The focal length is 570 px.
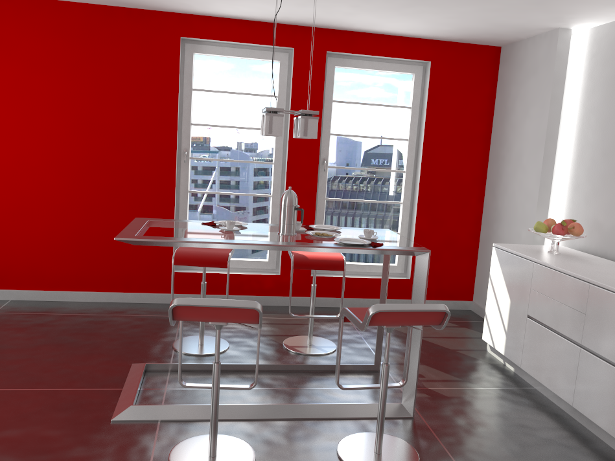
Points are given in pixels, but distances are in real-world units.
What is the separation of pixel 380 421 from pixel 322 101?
10.6 ft

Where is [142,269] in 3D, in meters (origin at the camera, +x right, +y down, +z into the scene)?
(-1.52, 0.35, 5.28)

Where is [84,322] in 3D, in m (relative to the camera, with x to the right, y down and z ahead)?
(-1.81, 0.74, 4.67)

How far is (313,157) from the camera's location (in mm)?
5367

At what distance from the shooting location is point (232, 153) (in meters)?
5.37

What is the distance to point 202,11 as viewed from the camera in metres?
4.87

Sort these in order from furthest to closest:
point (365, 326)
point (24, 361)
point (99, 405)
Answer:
point (24, 361) → point (99, 405) → point (365, 326)

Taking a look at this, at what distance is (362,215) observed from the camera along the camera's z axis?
5656 millimetres

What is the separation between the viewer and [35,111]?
494 centimetres

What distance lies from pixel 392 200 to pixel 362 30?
1.63m

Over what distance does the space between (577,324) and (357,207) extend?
260cm

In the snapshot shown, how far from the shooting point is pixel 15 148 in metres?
4.96

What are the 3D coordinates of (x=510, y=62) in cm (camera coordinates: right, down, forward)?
(188, -155, 529)

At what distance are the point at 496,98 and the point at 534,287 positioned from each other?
2346 millimetres

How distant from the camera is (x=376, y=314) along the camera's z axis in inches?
102

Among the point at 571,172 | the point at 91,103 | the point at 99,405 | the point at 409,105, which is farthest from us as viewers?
the point at 409,105

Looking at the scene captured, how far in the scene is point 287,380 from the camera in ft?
12.4

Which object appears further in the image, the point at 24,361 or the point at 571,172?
the point at 571,172

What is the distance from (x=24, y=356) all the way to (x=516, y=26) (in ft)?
14.5

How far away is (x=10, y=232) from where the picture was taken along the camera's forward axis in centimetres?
505

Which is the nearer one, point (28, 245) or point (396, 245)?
point (396, 245)

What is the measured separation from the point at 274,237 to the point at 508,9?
2.44 m

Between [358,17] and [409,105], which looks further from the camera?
[409,105]
